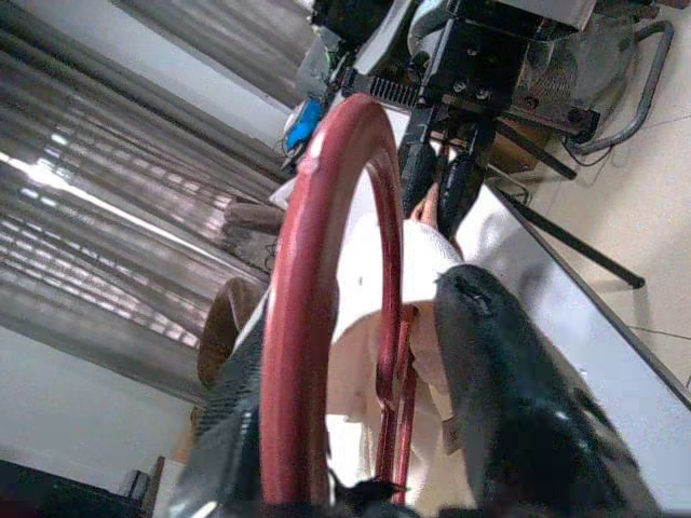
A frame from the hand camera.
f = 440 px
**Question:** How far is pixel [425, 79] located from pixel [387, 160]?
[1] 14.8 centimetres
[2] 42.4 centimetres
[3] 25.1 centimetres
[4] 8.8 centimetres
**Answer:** 1

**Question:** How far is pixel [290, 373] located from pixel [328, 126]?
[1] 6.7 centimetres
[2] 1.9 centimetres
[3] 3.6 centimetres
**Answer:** 3

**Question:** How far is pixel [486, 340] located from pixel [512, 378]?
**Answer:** 0.8 centimetres

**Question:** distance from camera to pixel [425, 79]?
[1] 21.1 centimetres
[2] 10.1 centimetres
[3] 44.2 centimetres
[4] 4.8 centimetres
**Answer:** 1

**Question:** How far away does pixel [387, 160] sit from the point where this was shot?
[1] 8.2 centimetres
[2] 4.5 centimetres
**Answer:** 1

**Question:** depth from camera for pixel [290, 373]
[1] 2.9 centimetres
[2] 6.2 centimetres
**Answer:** 2

